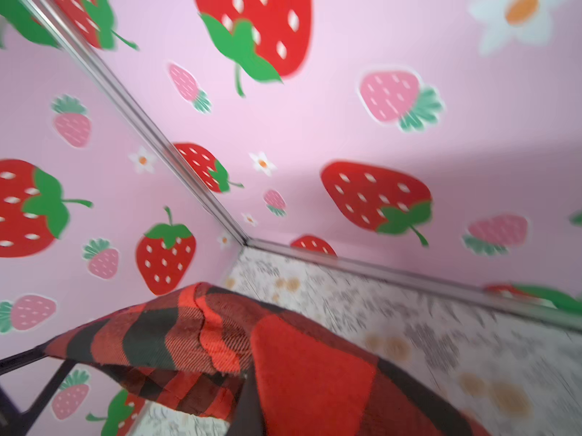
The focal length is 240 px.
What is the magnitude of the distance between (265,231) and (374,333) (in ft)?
1.24

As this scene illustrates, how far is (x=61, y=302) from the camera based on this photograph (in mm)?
494

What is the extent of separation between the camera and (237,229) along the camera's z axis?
0.80 m

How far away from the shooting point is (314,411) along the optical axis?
6.7cm

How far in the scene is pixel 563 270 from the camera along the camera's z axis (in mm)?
357

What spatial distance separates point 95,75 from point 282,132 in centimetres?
43.3

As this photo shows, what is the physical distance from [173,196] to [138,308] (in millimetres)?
550

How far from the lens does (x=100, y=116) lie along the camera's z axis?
51.0 centimetres

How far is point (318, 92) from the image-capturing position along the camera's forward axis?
0.34m

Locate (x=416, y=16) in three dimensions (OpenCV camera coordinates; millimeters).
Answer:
(120, -181, 239)

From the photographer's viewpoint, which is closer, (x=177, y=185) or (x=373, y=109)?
(x=373, y=109)

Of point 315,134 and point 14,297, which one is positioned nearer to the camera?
point 315,134

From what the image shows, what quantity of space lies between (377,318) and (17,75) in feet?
2.65

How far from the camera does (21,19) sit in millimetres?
404

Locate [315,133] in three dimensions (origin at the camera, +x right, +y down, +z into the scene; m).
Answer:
(0.038, -0.126, 0.392)

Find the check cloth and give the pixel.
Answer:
[306,369]

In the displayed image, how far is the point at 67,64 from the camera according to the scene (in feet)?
1.50

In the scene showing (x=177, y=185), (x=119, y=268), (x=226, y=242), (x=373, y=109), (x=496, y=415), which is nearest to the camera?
(x=373, y=109)
